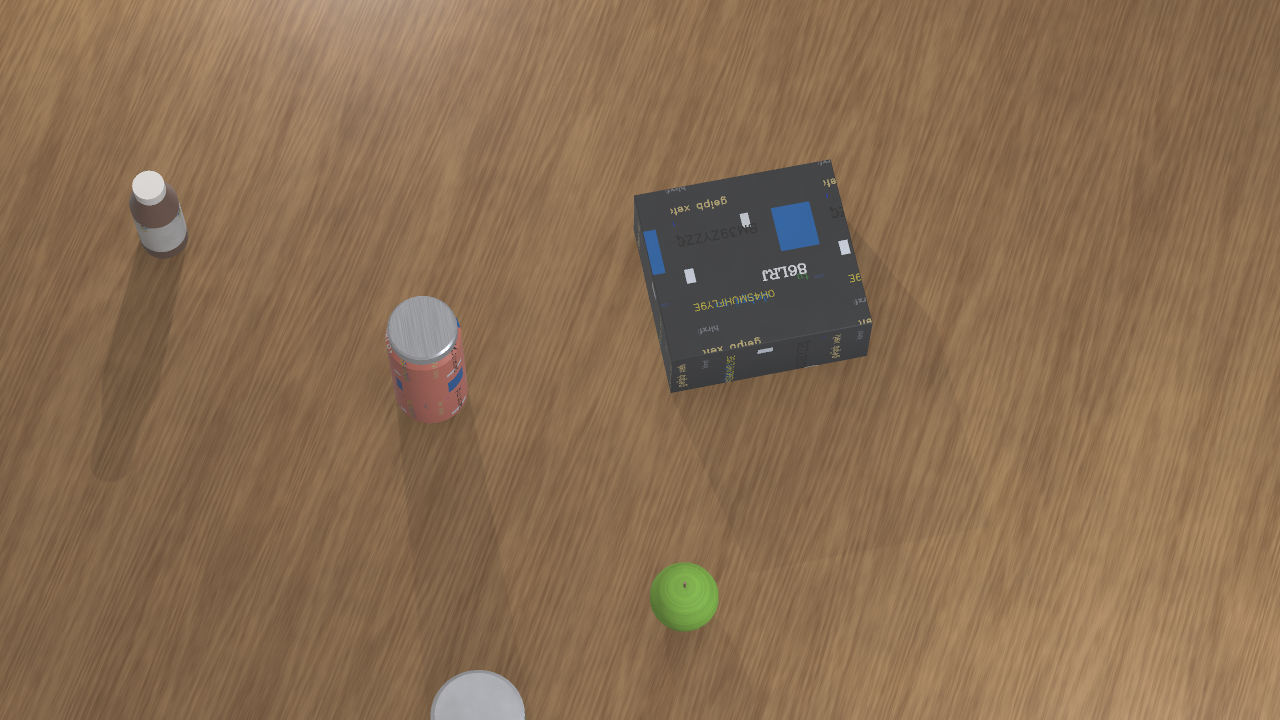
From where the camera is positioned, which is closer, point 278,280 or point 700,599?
point 700,599

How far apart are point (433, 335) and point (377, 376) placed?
168 mm

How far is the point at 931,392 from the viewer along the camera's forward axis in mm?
3002

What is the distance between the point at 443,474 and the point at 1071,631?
602mm

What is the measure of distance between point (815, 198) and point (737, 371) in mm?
180

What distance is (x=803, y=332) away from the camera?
293.9 centimetres

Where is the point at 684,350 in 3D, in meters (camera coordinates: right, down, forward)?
(0.041, -0.009, 2.932)

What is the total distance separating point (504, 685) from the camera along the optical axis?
285.0 centimetres

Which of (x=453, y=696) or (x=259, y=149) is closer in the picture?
(x=453, y=696)

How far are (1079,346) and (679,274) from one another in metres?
0.394

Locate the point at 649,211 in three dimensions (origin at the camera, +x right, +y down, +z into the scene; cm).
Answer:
(0.9, -14.0, 298.8)

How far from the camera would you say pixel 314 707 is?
287.8cm

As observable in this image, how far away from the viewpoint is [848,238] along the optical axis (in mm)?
2978

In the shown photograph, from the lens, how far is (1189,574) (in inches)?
115.39

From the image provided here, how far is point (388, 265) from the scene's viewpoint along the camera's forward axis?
3.052 meters

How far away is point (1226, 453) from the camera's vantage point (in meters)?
2.978
